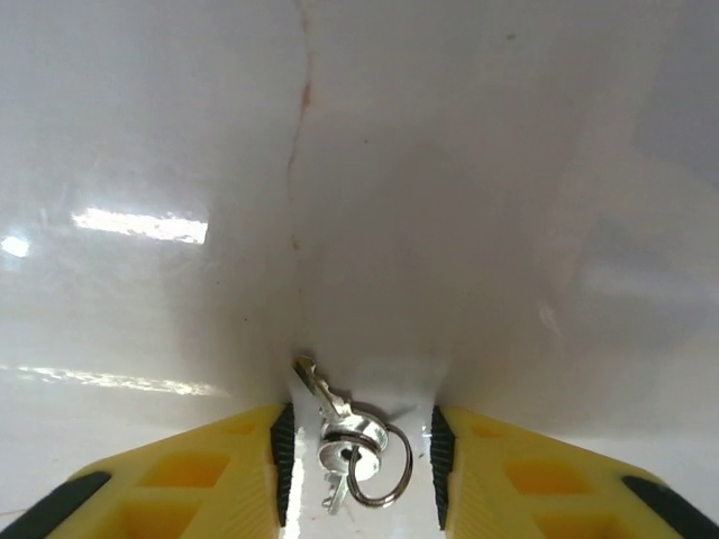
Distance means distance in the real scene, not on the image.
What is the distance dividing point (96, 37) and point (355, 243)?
46 mm

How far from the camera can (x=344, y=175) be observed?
67 mm

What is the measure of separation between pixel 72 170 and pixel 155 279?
0.069 ft

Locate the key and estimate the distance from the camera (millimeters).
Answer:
[355, 429], 93 millimeters

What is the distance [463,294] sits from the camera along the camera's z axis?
77mm

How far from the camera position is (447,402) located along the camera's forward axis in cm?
9.0

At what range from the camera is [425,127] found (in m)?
0.063

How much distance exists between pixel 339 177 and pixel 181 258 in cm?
3.0

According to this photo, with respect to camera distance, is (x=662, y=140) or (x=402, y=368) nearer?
(x=662, y=140)

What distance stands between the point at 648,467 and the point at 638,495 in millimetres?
53

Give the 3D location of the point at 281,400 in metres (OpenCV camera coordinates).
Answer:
(-0.015, 0.027, 0.090)

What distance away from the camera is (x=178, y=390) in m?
0.089

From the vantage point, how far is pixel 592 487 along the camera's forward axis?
0.061 meters

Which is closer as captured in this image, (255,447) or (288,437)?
(255,447)

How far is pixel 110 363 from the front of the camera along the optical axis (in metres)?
0.086

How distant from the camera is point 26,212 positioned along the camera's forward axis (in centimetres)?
7.0

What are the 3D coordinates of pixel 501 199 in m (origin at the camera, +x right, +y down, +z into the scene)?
(0.023, -0.011, 0.068)

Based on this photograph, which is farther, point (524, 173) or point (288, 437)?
point (288, 437)
